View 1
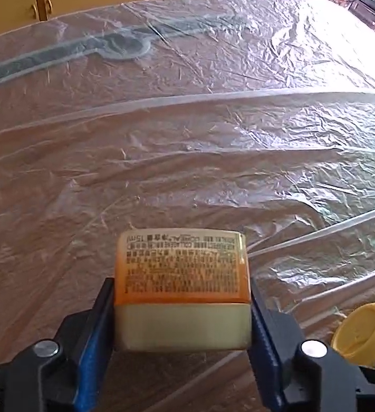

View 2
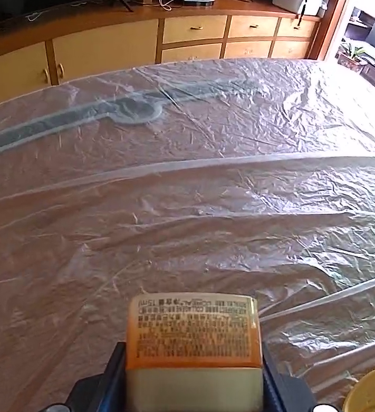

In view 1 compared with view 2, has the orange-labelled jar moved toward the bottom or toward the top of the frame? toward the top
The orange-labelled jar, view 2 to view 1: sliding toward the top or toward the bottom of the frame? toward the top
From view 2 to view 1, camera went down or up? down
